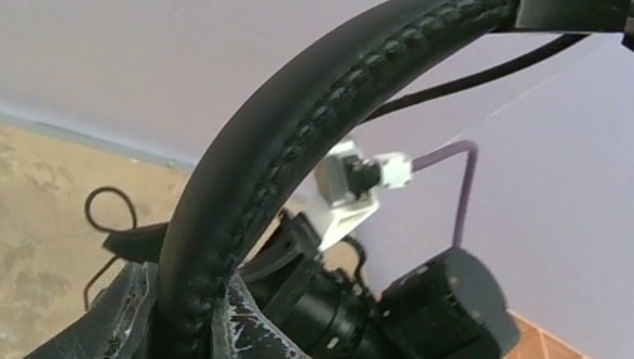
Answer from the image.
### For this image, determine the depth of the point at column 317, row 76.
~0.108 m

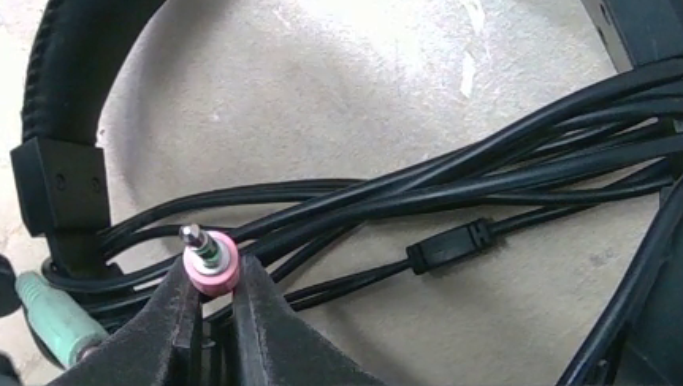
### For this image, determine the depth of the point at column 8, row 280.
~0.135 m

